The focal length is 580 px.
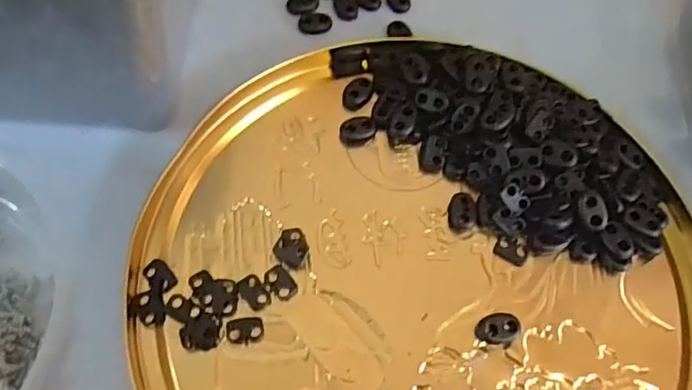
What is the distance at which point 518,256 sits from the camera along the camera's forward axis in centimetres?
31.4

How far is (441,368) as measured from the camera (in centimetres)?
28.7

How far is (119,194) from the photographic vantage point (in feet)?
1.07

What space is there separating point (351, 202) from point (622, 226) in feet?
0.48

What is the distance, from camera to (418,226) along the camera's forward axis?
1.047ft

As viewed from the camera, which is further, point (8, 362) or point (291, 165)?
point (291, 165)

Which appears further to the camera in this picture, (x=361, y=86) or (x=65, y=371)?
(x=361, y=86)

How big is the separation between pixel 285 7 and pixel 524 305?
24.1 cm

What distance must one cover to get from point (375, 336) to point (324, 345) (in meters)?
0.03

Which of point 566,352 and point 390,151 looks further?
point 390,151

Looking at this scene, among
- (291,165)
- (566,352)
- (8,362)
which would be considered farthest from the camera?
(291,165)

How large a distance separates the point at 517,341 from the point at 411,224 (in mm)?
82

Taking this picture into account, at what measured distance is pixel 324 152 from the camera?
337mm

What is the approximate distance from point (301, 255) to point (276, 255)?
13mm

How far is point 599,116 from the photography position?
0.34 m

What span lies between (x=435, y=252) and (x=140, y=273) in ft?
0.51

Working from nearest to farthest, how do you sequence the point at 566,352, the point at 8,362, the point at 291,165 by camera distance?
the point at 8,362 → the point at 566,352 → the point at 291,165

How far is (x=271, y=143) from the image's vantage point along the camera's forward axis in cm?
33.7

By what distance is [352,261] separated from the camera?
310 millimetres

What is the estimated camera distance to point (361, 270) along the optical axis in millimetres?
309

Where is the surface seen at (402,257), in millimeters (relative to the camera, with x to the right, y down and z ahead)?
(30, 34, 313)

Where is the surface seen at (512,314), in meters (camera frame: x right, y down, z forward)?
(0.086, 0.062, 0.298)

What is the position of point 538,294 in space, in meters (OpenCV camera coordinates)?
(0.102, 0.052, 0.304)
